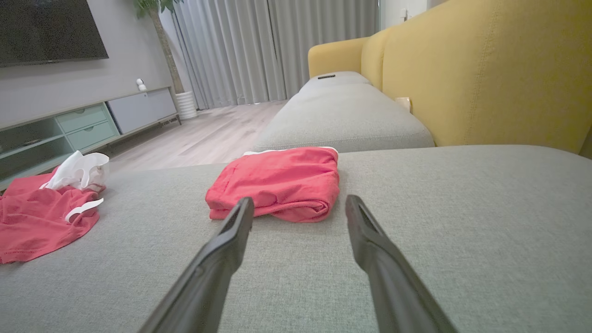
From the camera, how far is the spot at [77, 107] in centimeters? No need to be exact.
175
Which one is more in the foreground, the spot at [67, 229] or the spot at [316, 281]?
spot at [316, 281]
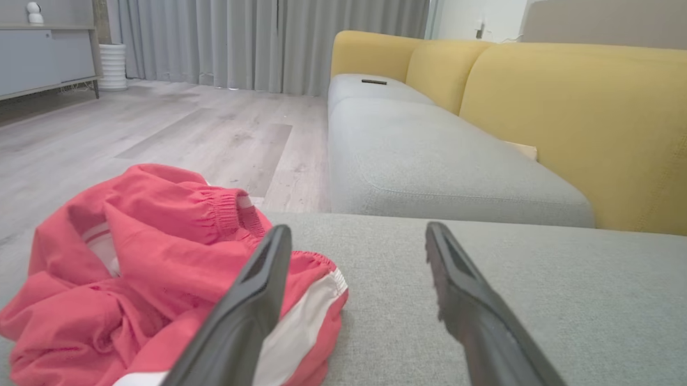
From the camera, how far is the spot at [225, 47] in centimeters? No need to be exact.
355
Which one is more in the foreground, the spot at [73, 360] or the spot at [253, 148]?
spot at [73, 360]
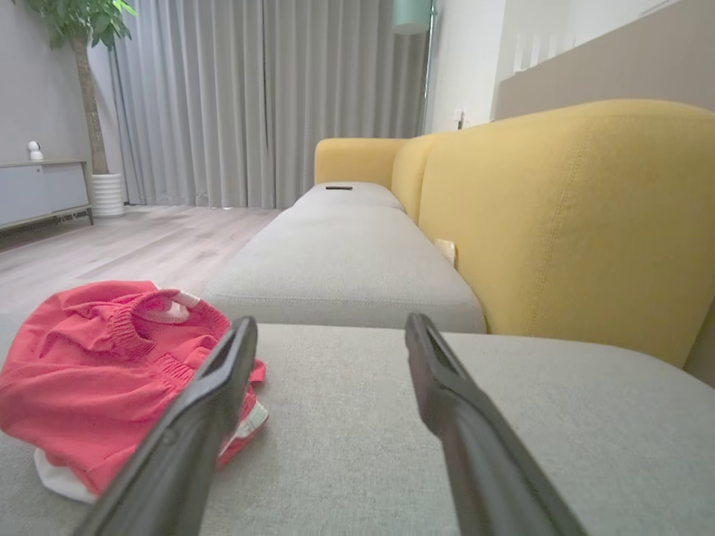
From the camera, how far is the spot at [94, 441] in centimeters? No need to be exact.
20
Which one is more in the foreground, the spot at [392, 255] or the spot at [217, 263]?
spot at [392, 255]
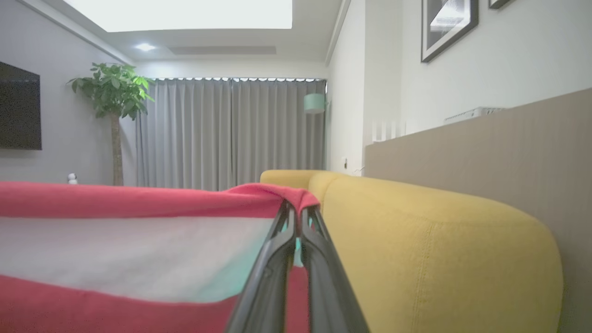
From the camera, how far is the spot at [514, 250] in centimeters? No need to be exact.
37
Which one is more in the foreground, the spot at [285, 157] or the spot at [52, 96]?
spot at [52, 96]
